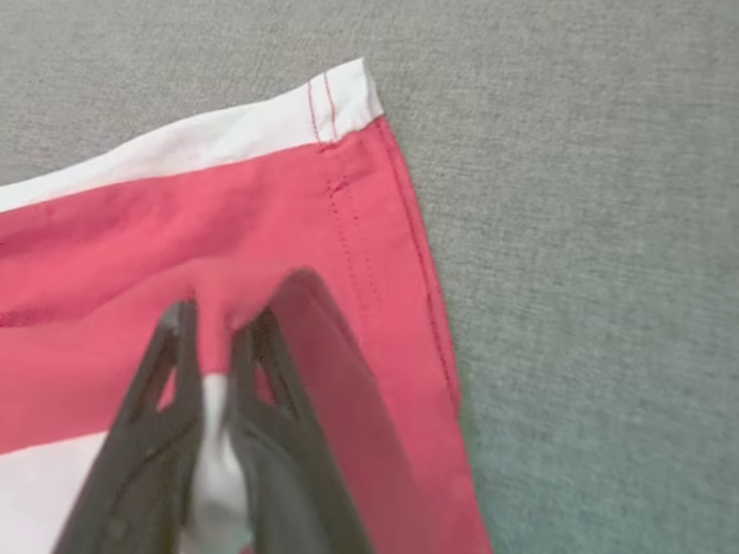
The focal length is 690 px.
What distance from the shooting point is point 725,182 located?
0.174 meters

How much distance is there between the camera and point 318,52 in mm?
214

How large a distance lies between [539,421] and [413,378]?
0.027 metres

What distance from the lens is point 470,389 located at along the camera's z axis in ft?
0.536

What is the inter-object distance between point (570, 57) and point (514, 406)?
0.096 meters

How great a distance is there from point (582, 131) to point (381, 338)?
0.241 feet

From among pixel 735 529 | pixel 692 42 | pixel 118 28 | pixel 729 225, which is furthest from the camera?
pixel 118 28

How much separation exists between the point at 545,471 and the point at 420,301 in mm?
45

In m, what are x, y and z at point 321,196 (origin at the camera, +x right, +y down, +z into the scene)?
(-0.013, -0.022, 0.185)

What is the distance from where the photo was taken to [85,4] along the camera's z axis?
25.4cm

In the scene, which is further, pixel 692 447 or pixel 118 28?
pixel 118 28

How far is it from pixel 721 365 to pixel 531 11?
108 millimetres

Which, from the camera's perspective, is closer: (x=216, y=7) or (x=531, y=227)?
(x=531, y=227)

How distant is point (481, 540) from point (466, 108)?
0.359ft

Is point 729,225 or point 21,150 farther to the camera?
point 21,150

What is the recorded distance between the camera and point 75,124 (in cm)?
22.2

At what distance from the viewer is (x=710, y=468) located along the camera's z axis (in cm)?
15.0

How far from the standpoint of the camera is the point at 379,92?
20.2cm

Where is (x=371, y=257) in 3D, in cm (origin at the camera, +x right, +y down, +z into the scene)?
(0.0, -0.5, 17.6)

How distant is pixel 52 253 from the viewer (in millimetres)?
186

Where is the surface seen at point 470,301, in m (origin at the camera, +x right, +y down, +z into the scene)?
(0.023, 0.006, 0.171)

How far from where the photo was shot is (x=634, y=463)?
153 millimetres

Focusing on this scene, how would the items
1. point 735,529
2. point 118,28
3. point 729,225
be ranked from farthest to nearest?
1. point 118,28
2. point 729,225
3. point 735,529
